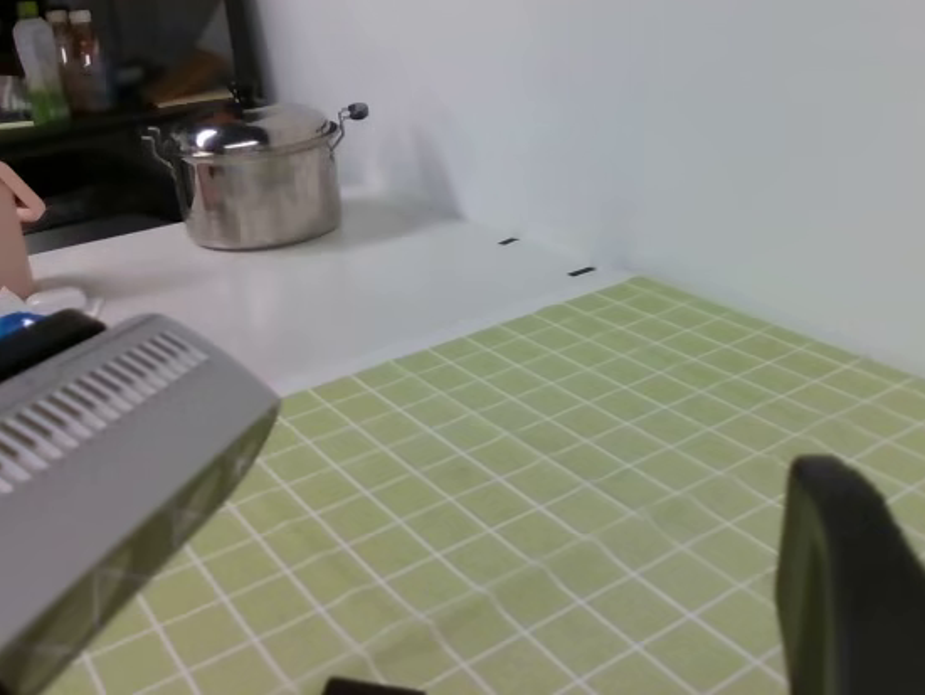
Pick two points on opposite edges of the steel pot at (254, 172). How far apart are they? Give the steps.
Physical size ≈ 17.7 cm
Edges: (255, 111), (260, 248)
Apparent size = √((260 − 255)² + (248 − 111)²) = 137 px
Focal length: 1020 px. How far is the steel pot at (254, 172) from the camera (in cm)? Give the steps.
Depth = focal length × physical size / apparent size = 1020 × 17.7 / 137 = 131.8 cm
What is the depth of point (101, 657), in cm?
55.2
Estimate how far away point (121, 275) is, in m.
1.193
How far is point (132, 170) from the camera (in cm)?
200.0
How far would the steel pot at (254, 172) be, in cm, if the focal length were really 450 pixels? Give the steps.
Depth = focal length × physical size / apparent size = 450 × 17.7 / 137 = 58.1 cm
